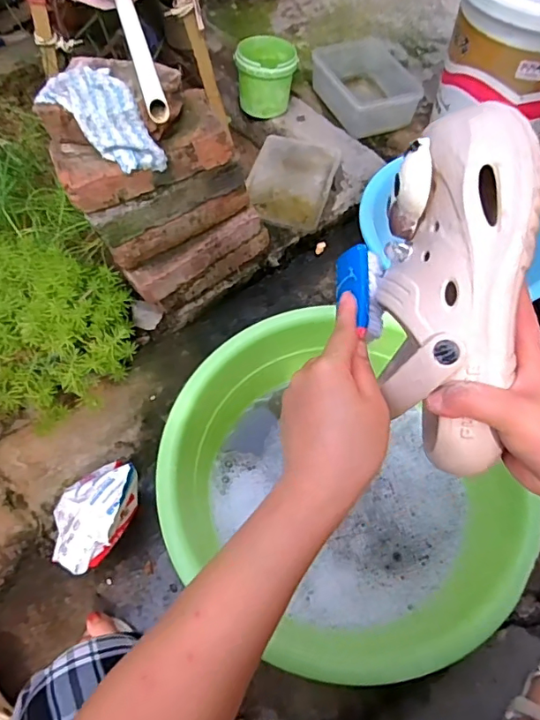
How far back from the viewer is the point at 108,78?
0.664m

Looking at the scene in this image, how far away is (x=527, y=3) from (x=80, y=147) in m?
0.785

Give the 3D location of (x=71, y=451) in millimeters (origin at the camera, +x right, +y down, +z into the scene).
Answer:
(-329, 151, 839)

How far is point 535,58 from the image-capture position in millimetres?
939

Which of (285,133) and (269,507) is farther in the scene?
(285,133)

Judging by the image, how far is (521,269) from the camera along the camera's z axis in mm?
298

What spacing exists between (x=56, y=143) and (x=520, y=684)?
0.962 meters

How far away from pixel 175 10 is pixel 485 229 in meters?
0.798

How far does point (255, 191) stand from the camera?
1015 mm

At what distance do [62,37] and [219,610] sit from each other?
36.70 inches

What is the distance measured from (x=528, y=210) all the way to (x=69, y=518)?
2.185 feet

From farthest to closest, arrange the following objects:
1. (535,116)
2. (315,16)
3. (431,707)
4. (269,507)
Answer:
(315,16) → (535,116) → (431,707) → (269,507)

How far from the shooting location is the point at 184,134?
27.38 inches

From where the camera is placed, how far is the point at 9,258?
2.369ft

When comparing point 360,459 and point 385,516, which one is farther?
point 385,516

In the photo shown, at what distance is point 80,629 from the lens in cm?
72.3

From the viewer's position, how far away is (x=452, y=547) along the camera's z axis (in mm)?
705

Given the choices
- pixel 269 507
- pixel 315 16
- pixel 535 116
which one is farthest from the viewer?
pixel 315 16

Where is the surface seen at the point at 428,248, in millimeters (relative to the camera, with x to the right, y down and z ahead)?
(102, -72, 327)

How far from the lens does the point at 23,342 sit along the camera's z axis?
2.288ft

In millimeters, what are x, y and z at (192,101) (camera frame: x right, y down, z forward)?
(-109, -366, 718)

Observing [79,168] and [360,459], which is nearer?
[360,459]

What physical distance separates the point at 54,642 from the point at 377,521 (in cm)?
48.8
